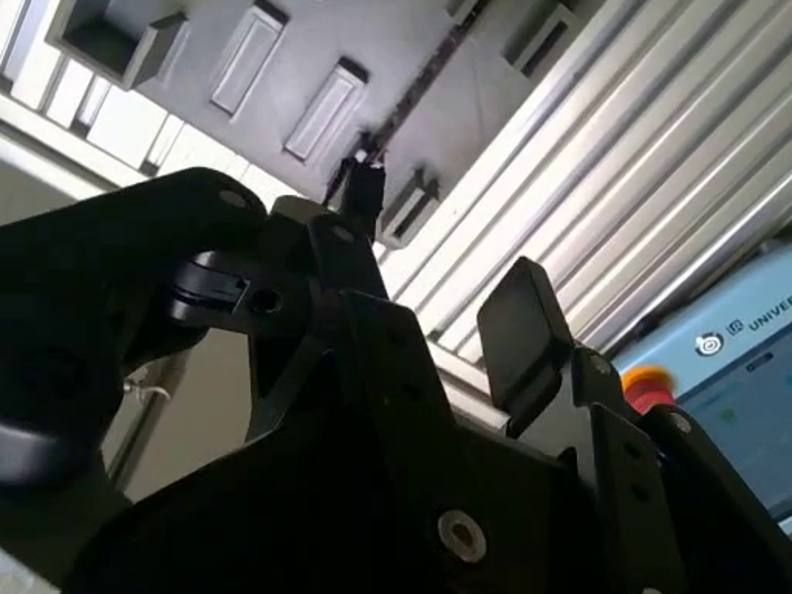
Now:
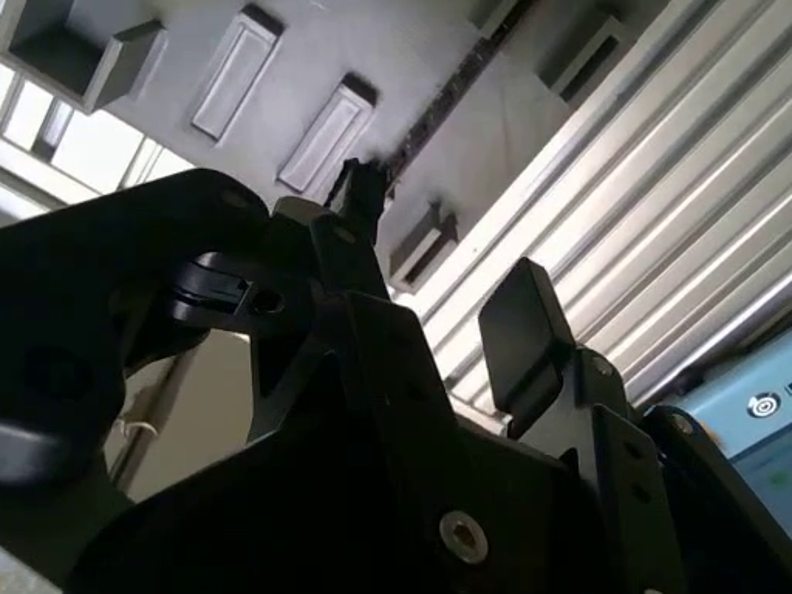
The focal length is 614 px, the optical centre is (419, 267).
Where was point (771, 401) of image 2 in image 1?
[715, 340]
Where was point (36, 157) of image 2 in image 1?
[73, 133]
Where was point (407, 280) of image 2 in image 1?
[396, 235]
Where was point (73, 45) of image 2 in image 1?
[111, 36]
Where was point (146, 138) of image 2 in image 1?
[170, 115]
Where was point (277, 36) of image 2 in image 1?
[283, 25]
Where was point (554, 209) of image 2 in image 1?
[522, 173]
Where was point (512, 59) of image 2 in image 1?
[480, 42]
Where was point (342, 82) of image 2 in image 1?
[338, 64]
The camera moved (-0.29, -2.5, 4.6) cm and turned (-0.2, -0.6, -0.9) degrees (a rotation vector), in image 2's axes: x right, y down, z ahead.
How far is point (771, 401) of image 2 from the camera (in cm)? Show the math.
Same point in image 1: (715, 340)
Lens distortion: small
With the camera's turn undone = (715, 340) rotated by (0.2, 0.6, 0.9) degrees = (722, 343)
Disparity in y = 343 - 401 = -58 px
Pixels from centre = 343 - 267 = 76 px
Depth = (focal length * move down - pixels from centre * move ahead) / disparity = (614 * (-2.5) - 76 * 4.6) / (-58) = (-1535 - 349.6) / (-58) = -1884.6 / (-58) = 32.5 cm
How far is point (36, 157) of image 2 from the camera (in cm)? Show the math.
Same point in image 1: (73, 133)
Lens distortion: small
With the camera's turn undone = (73, 133) rotated by (0.2, 0.6, 0.9) degrees = (83, 126)
Disparity in x = 83 - 36 = 47 px
Pixels from centre = 83 - 419 = -336 px
Depth = (focal length * move right - pixels from centre * move ahead) / disparity = (614 * (-0.29) - (-336) * 4.6) / 47 = (-178.06 - (-1545.6)) / 47 = 1367.54 / 47 = 29.1 cm
